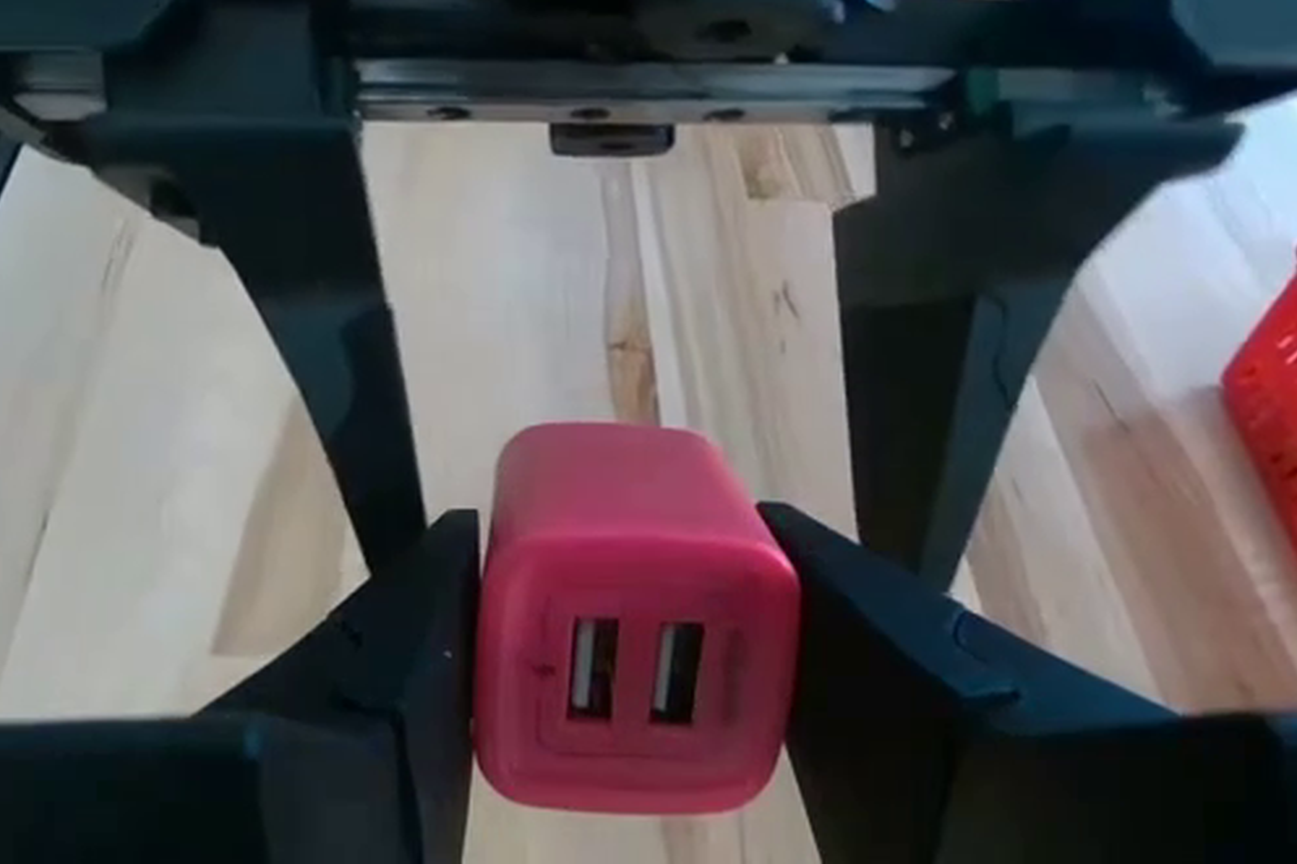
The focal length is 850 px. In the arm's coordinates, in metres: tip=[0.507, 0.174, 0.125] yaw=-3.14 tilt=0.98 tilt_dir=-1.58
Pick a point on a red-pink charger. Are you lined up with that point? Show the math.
Red-pink charger: at (632, 648)
Spot straight below the gripper: (632, 534)
Error right in the image ≈ -0.002 m
Error up in the image ≈ -0.021 m
Image right, in the arm's axes = (cos(yaw), sin(yaw)) = (cos(-3.14), sin(-3.14)) = (-1.000, -0.002)
Image up, in the arm's axes = (-sin(yaw), cos(yaw)) = (0.002, -1.000)
Move = error right × image right + error up × image up = -0.002 × (-1.000, -0.002) + (-0.021) × (0.002, -1.000) = (0.002, 0.021) m
Target = tip + move = (0.507, 0.174) + (0.002, 0.021) = (0.509, 0.195) m
Distance to move = √(0.002² + 0.021²) = 0.021 m
Lined up (within 0.02 m)? 0.021 ≥ 0.02, so no
